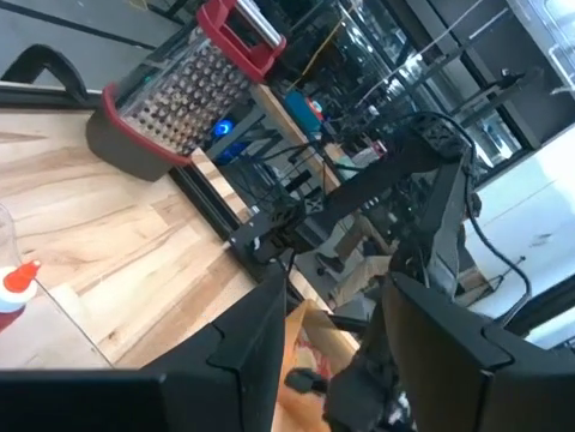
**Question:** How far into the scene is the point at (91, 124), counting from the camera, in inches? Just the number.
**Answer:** 23.6

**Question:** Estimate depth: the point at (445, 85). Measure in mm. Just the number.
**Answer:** 4050

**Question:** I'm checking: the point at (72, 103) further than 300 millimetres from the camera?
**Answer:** Yes.

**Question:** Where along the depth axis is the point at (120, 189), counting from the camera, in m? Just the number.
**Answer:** 0.592

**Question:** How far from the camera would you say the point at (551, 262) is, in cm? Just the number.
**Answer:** 416.5

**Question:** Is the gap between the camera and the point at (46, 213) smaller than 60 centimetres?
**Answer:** Yes.

